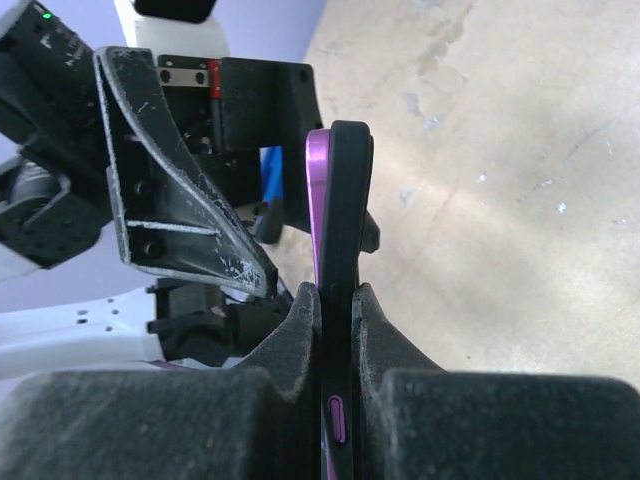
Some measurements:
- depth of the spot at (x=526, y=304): 28.0 cm.
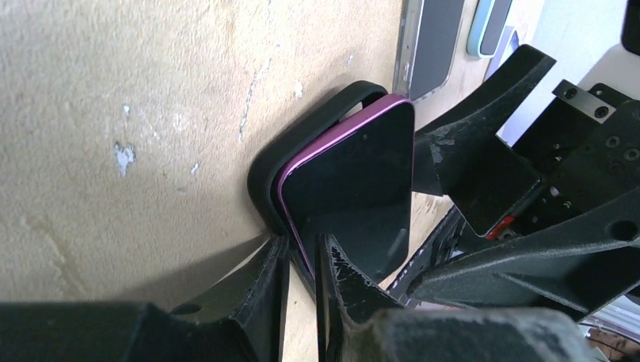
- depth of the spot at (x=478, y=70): 35.8 cm.
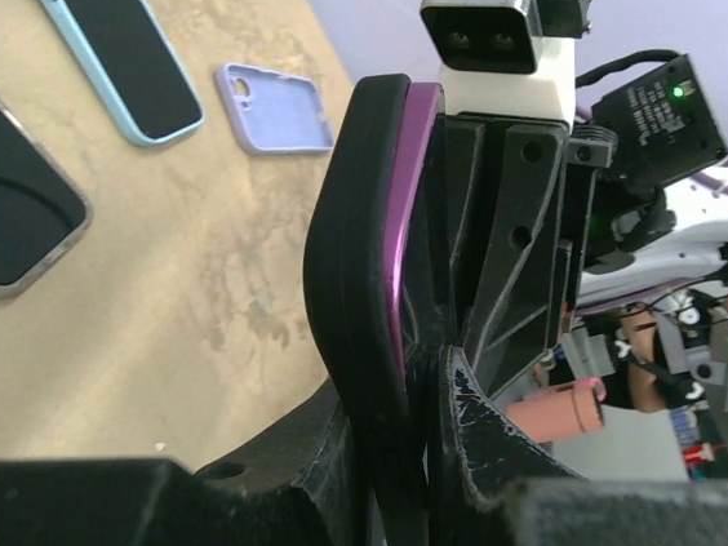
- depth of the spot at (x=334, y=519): 7.1 cm.
